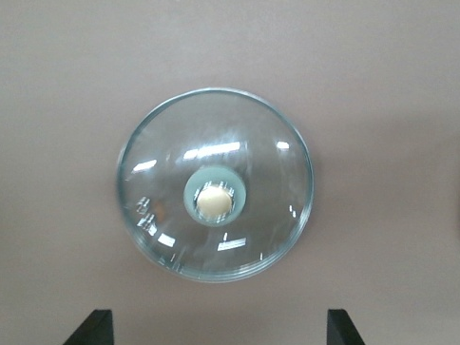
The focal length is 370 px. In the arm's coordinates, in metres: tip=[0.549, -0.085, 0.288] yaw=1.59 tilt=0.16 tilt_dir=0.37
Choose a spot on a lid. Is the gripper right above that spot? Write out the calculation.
Lid: pixel (216, 185)
Going straight down, the gripper lands at: (222, 175)
Gap right in the image ≈ -0.007 m
Gap up in the image ≈ -0.011 m
Image right, in the arm's axes = (cos(yaw), sin(yaw)) = (cos(1.59), sin(1.59)) = (-0.019, 1.000)
Image up, in the arm's axes = (-sin(yaw), cos(yaw)) = (-1.000, -0.019)
Move = gap right × image right + gap up × image up = -0.007 × (-0.019, 1.000) + (-0.011) × (-1.000, -0.019) = (0.011, -0.007) m
Target = tip + move = (0.549, -0.085) + (0.011, -0.007) = (0.560, -0.092) m
Length of the move = √(0.011² + (-0.007)²) = 0.013 m
Lined up (within 0.02 m)? 0.013 < 0.02, so yes
